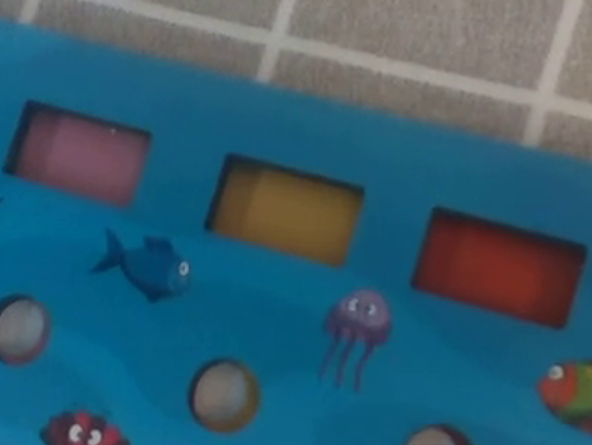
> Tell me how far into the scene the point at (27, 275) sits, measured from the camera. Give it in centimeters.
approximately 20.1 cm
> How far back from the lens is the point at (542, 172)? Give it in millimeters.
approximately 188 mm
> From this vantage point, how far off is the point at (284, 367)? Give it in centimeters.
approximately 18.9 cm
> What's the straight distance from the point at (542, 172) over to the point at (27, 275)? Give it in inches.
approximately 3.6 in
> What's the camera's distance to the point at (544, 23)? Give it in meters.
approximately 0.202 m
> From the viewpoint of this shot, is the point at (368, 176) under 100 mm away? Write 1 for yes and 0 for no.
0
